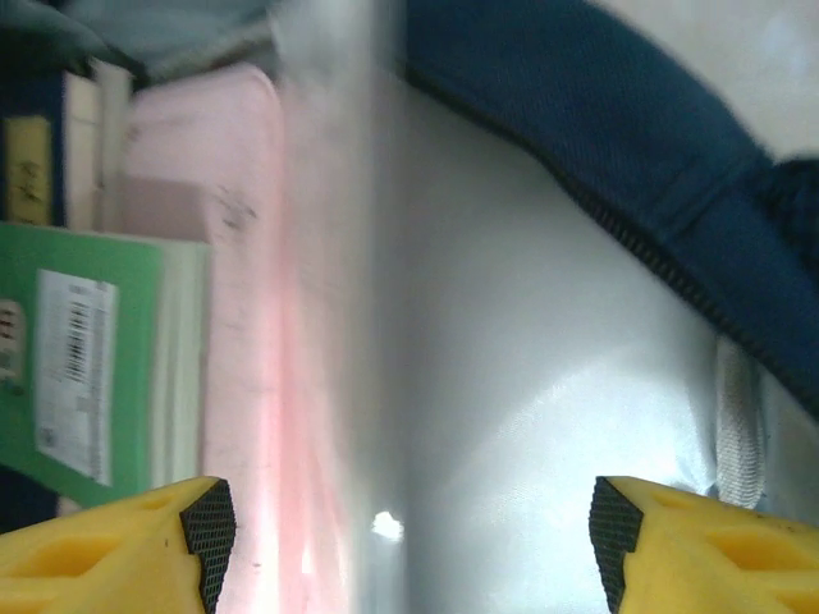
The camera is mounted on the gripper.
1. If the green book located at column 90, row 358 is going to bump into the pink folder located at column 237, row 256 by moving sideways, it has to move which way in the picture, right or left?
right
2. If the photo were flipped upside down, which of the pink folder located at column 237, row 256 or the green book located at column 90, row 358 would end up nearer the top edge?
the green book
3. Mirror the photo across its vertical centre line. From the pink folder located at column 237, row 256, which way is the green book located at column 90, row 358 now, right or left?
right
